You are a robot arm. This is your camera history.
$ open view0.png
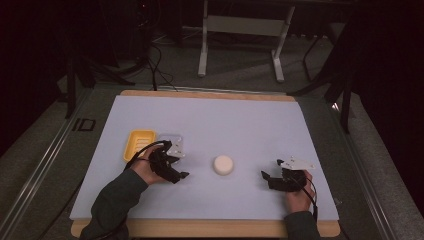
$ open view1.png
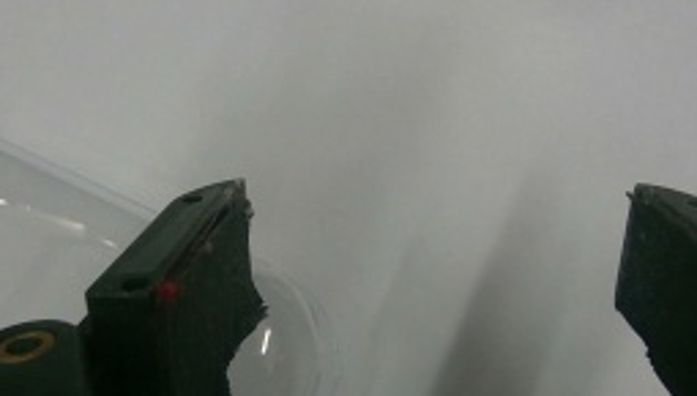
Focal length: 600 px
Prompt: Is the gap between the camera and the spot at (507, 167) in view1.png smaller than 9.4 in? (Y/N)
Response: Y

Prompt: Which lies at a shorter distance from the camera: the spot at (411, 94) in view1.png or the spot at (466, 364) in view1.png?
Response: The spot at (466, 364) in view1.png

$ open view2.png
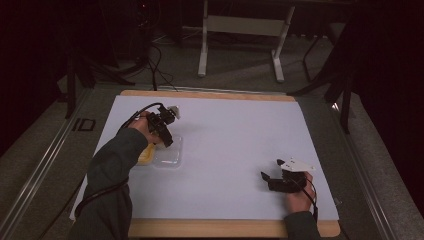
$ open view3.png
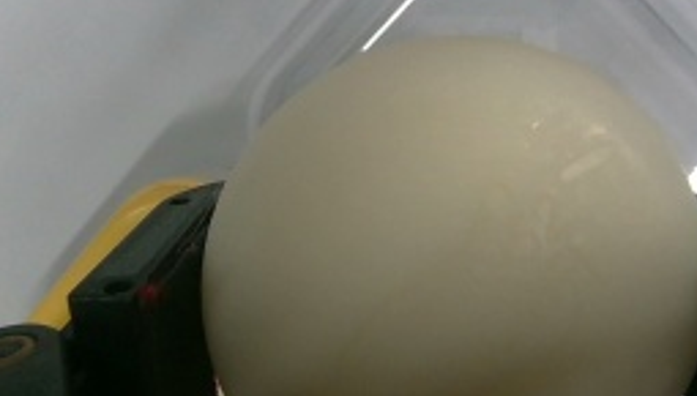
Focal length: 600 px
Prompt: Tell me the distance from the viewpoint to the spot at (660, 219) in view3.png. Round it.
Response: Roughly 3 in

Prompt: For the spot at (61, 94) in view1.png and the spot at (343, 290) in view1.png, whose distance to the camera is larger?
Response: The spot at (61, 94) in view1.png

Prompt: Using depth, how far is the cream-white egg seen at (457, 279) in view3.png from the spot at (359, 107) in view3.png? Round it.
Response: Roughly 1 in

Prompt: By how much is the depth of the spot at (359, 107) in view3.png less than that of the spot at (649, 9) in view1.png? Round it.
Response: 3 in

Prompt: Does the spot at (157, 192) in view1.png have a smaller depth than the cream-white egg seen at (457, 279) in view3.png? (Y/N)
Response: N

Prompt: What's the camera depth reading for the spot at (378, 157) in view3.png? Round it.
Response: Roughly 3 in

